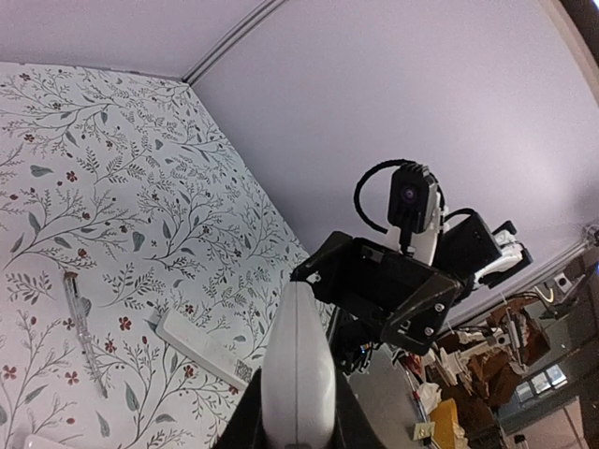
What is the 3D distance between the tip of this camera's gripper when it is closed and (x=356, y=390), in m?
0.626

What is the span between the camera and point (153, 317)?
1.129 ft

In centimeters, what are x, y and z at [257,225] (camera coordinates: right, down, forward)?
(-8.5, 1.1, 68.5)

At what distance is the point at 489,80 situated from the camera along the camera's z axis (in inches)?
25.17

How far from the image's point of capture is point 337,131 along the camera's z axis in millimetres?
773

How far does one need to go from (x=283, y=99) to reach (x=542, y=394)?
5.571m

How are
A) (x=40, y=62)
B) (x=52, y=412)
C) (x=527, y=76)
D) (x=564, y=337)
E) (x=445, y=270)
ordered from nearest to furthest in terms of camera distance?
(x=52, y=412) < (x=445, y=270) < (x=40, y=62) < (x=527, y=76) < (x=564, y=337)

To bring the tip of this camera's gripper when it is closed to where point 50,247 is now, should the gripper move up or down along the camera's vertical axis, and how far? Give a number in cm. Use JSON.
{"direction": "up", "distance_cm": 2.3}

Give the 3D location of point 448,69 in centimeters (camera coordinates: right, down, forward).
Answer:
(37.1, -36.9, 66.1)

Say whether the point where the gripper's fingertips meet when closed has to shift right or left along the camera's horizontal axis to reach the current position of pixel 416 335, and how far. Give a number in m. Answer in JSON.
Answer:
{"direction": "right", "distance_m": 0.093}

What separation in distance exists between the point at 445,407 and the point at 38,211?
5.115 ft

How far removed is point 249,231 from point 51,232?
40.0 cm

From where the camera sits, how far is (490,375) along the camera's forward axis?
3485mm

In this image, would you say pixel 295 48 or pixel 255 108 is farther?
pixel 255 108

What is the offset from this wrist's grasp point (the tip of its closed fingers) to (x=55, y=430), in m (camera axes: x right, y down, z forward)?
(-0.207, 0.129, 0.084)

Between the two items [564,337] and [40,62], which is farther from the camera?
[564,337]

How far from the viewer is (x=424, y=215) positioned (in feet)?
0.796

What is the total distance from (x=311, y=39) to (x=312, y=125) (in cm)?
22.8

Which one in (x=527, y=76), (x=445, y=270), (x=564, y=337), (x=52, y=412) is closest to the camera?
(x=52, y=412)

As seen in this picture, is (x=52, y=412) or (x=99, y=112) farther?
(x=99, y=112)

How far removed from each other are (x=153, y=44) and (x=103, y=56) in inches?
4.76

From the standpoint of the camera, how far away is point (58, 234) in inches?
11.36

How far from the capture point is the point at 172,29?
1.858ft

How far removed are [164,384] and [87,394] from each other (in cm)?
9.4

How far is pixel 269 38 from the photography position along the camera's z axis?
2.454ft

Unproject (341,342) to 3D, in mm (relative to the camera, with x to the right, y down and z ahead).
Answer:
(96, 267, 660)

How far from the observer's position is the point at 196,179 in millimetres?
580
